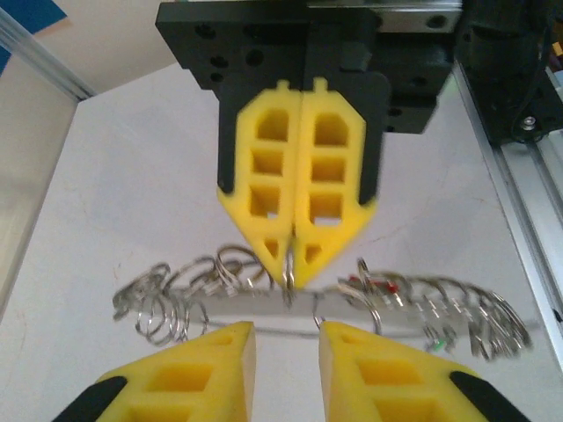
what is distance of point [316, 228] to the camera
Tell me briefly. 108 mm from the camera.
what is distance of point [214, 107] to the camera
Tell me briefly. 559 mm.
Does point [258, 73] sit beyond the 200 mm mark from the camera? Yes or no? No.
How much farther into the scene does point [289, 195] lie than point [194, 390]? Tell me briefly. That's about 37 mm.
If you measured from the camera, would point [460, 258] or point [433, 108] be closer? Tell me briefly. Closer: point [433, 108]
